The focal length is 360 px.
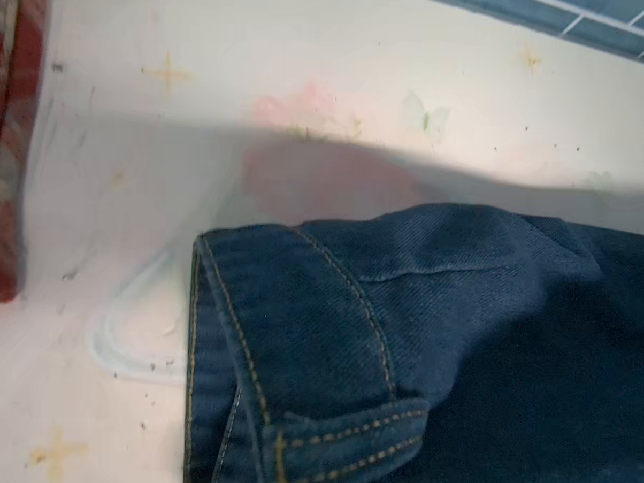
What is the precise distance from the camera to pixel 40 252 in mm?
203

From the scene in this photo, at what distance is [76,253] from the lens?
20.7 cm

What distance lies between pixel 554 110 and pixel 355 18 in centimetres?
21.2

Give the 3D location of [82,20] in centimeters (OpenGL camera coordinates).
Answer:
(-14.7, 12.7, -24.1)

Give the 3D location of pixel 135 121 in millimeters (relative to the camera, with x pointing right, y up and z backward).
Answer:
(-114, 68, -234)

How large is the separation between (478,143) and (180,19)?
0.804 ft

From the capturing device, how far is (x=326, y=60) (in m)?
0.286

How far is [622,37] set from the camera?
42.4cm

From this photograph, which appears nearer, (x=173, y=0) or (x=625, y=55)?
(x=173, y=0)

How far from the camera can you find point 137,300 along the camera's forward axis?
20.9cm

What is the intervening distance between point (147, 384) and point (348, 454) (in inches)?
6.26

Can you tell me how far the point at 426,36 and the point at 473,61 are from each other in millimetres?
50

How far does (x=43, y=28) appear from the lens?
23.4 centimetres

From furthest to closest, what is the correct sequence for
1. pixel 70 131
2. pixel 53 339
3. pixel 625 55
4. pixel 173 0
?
pixel 625 55 → pixel 173 0 → pixel 70 131 → pixel 53 339

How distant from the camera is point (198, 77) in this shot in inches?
9.94

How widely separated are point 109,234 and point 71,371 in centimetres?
7.1

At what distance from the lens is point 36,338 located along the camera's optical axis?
19.2 centimetres

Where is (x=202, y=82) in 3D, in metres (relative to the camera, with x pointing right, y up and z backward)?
(-0.079, 0.098, -0.253)

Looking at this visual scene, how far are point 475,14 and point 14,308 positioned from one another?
1.355ft

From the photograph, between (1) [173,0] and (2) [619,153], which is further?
(2) [619,153]

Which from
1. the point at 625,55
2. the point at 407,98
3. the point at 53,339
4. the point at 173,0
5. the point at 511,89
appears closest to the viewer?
the point at 53,339

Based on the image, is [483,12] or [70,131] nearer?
[70,131]

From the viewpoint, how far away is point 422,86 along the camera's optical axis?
0.307 meters
